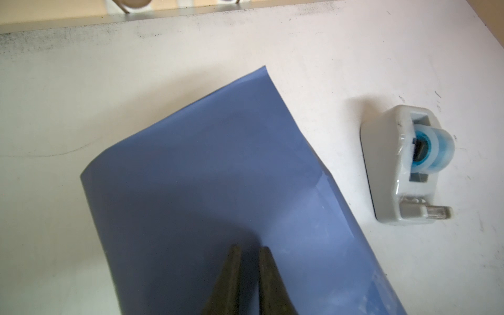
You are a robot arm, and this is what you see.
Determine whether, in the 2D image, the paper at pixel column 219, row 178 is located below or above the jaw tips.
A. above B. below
A
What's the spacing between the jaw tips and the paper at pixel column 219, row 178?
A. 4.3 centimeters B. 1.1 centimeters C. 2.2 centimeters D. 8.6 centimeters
A
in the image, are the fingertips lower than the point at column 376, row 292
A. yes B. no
B
